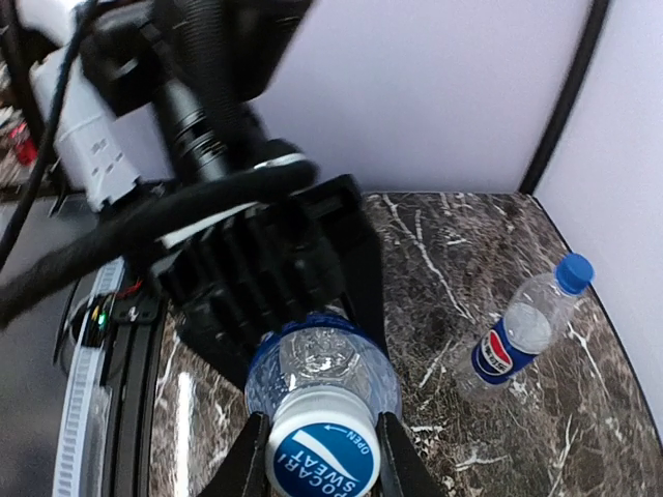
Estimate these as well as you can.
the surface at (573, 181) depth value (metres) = 0.583
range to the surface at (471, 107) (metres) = 0.577
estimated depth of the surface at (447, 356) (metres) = 0.427
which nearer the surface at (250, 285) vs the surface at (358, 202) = surface at (250, 285)
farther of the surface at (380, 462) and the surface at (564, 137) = surface at (564, 137)
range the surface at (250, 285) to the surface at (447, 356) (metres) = 0.420
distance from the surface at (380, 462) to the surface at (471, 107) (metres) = 0.645
